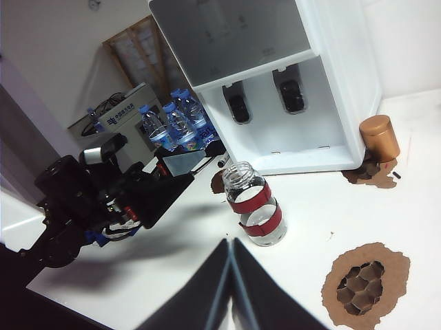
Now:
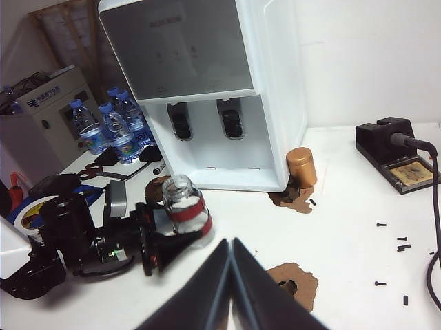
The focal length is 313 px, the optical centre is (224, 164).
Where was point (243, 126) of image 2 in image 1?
[305, 97]
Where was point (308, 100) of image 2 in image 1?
[380, 66]
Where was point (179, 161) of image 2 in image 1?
[241, 149]
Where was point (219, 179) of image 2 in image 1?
[284, 163]
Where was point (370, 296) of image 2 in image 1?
out of view
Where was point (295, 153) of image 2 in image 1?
[369, 122]
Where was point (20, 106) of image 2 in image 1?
[101, 125]
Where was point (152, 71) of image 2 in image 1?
[204, 53]
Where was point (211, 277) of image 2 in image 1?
on the gripper
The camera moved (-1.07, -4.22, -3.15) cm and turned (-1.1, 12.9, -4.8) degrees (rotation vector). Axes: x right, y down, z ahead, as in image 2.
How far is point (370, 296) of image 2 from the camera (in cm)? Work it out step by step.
Same point in image 1: out of view, so can't triangulate
Depth ≈ 38.8 cm
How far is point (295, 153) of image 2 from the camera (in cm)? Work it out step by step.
Same point in image 1: (369, 122)
Lens distortion: small
With the camera's turn undone = (369, 122) rotated by (1.1, -12.9, 4.8) degrees = (294, 128)
Parallax in y = 128 - 153 = -25 px
Pixels from centre = 128 - 164 = -36 px
Depth = (focal length · move down - pixels from centre · move ahead) / parallax = (313 · (-4.22) - (-36) · (-3.15)) / (-25) = (-1320.86 - 113.4) / (-25) = -1434.26 / (-25) = 57.4 cm
